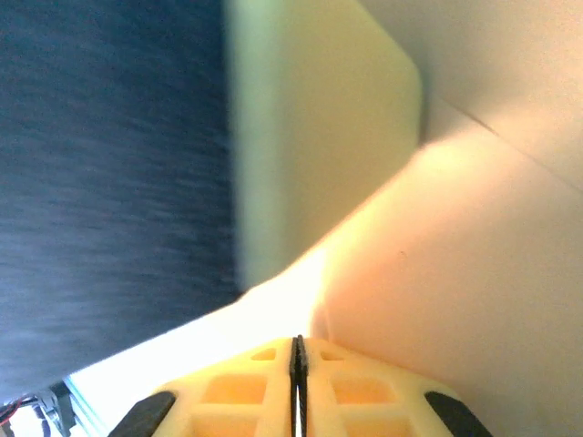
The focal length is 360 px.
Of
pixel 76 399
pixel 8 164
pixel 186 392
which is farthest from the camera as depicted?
pixel 76 399

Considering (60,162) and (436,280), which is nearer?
(60,162)

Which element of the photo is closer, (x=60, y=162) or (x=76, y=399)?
(x=60, y=162)

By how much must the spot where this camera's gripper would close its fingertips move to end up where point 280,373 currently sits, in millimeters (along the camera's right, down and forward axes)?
(-4, -5, -24)

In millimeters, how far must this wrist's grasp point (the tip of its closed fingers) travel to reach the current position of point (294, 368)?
22

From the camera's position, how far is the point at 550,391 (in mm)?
62

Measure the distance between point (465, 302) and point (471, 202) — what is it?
0.019m

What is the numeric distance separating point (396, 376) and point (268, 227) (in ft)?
0.154

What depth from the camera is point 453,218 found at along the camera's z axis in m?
0.064

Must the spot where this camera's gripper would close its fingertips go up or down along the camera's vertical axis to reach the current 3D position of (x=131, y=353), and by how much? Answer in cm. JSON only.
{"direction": "down", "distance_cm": 3.4}

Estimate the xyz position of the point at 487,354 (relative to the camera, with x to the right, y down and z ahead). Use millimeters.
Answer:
(37, 25, 67)

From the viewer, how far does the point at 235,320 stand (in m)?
0.116

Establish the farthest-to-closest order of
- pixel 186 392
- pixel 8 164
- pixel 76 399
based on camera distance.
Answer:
pixel 76 399 → pixel 186 392 → pixel 8 164

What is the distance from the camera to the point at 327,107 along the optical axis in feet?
0.128

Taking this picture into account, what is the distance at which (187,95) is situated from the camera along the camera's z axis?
0.104ft

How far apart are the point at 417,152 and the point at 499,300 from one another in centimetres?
3.0

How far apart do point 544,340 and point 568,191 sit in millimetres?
26

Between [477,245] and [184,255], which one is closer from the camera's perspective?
[184,255]

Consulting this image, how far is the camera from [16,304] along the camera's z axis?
0.033 metres

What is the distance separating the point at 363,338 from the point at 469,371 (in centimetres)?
2.4

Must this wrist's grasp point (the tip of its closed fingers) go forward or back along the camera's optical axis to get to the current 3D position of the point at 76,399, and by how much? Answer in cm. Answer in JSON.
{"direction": "forward", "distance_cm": 20.5}

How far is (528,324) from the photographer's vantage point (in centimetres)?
6.1

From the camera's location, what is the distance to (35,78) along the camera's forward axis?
29mm

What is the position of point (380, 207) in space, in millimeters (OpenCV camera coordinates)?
(18, -3, 72)

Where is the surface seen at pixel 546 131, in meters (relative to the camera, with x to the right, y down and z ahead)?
(0.037, -0.013, 0.052)

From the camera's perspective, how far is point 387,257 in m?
0.075

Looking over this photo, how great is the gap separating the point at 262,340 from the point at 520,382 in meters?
0.069
